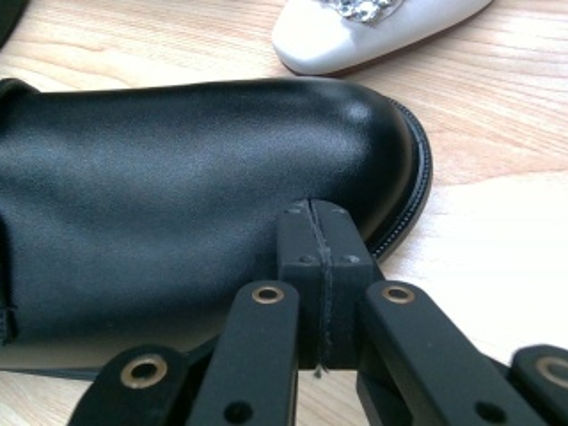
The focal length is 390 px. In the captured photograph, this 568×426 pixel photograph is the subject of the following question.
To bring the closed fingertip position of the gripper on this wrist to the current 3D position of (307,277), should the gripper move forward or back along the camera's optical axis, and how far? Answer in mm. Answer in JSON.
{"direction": "back", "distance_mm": 34}

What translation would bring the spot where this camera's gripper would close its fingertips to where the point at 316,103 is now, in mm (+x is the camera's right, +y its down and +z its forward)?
(3, -39, 2)

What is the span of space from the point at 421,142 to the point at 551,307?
0.228 feet

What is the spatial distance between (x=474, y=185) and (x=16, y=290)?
0.16 m

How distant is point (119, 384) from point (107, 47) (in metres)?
0.22

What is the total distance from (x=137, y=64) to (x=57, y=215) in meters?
0.14

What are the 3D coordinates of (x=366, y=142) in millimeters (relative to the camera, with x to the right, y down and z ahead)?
(23, -19, 107)

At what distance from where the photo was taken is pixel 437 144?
0.16m

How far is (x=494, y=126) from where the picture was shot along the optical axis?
0.502 feet

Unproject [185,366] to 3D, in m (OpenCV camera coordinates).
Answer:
(-0.015, 0.023, 0.058)

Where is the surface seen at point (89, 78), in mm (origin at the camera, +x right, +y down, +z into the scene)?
(-111, -76, 216)

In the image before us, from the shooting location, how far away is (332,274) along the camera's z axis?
0.257 feet

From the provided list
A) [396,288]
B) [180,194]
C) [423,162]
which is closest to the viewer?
[396,288]

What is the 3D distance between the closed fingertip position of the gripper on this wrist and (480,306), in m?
0.07

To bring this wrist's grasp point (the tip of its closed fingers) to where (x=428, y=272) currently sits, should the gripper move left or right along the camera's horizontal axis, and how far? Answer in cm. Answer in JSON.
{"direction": "right", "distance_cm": 4.6}

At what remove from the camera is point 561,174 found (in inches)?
5.57

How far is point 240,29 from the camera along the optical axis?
202 millimetres

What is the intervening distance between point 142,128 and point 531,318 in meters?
0.14

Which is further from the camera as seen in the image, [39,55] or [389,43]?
[39,55]

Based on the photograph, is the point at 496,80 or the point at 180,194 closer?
the point at 180,194

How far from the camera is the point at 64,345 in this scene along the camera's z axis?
11.2 centimetres

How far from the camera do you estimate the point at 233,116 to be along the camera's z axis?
0.11 m

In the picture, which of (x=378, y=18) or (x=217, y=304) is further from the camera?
(x=378, y=18)

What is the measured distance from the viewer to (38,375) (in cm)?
16.1

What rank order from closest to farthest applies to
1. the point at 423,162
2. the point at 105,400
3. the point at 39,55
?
the point at 105,400 < the point at 423,162 < the point at 39,55

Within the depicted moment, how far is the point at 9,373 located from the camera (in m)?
0.17

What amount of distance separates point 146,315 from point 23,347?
0.04 metres
